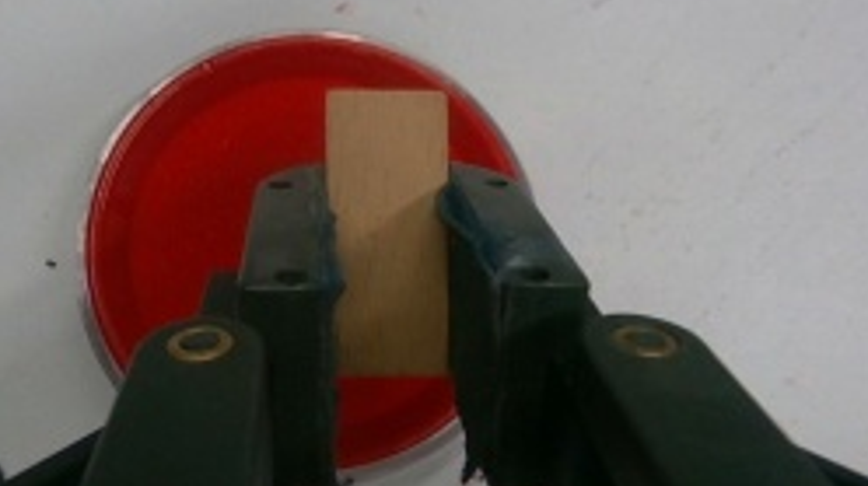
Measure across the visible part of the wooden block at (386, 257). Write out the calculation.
Actual span ≈ 3.7 cm
Endpoints: (386, 92), (386, 375)
Span in pixels = 375 - 92 = 283 px
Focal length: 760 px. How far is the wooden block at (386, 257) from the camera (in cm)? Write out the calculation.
Distance from the camera = focal length * actual span / span in pixels = 760 * 3.7 / 283 = 9.9 cm
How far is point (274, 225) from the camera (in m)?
0.093
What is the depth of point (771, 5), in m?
0.157
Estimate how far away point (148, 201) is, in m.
0.129
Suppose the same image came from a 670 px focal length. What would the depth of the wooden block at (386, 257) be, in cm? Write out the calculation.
Distance from the camera = focal length * actual span / span in pixels = 670 * 3.7 / 283 = 8.8 cm
